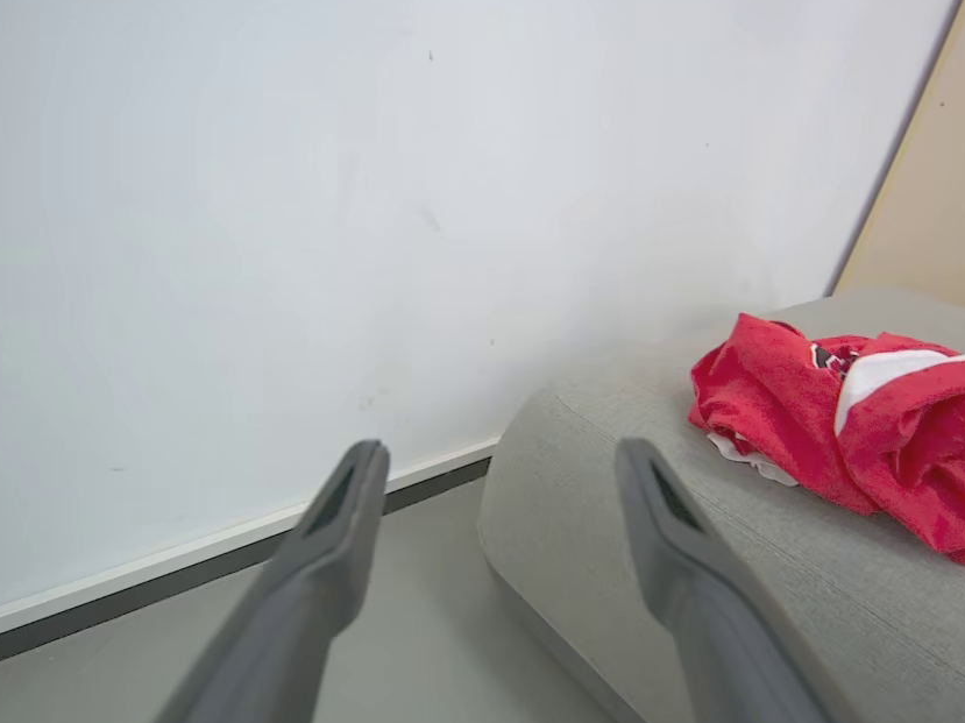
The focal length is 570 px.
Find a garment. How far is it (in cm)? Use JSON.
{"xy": [882, 418], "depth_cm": 38.1}
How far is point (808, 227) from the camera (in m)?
1.31
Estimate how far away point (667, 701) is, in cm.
49.1
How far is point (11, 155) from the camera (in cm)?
39.2
